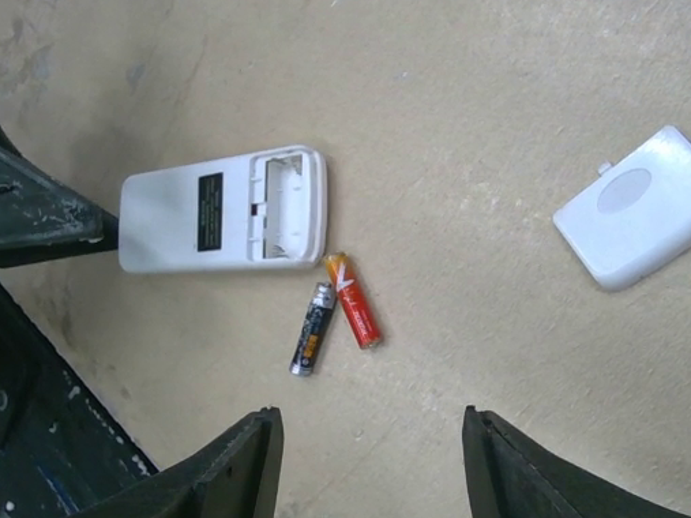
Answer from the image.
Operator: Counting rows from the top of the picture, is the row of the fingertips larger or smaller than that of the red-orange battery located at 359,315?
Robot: larger
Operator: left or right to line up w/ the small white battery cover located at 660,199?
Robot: right
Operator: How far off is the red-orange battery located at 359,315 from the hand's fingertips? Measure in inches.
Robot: 3.9 inches
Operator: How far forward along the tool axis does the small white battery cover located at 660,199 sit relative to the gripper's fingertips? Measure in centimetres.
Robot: 7.2 centimetres
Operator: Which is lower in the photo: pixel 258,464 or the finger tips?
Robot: pixel 258,464
